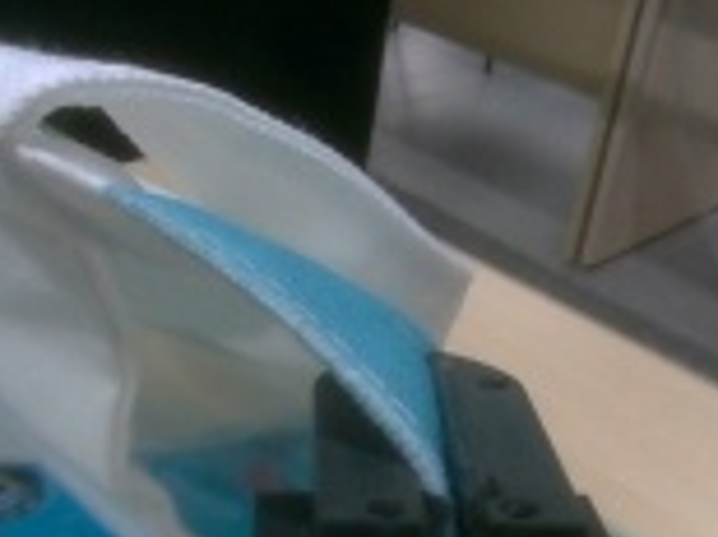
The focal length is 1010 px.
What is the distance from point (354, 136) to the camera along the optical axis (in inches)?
60.05

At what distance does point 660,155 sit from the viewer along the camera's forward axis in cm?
206.5

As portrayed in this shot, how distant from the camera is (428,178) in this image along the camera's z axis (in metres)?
2.390

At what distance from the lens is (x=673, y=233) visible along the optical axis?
2266mm

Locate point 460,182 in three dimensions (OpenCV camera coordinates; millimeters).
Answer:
(233, -194, 2387)

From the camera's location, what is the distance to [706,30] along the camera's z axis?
1765mm

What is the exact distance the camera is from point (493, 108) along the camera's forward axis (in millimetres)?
2790

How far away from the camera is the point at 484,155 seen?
2.532 metres

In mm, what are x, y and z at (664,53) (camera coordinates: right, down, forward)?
(534, -373, 1835)

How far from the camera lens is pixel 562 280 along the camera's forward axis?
2.041 metres

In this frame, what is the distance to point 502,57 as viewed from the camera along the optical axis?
205.9cm

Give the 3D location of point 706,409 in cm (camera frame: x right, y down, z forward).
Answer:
(19.2, 7.9, 56.1)
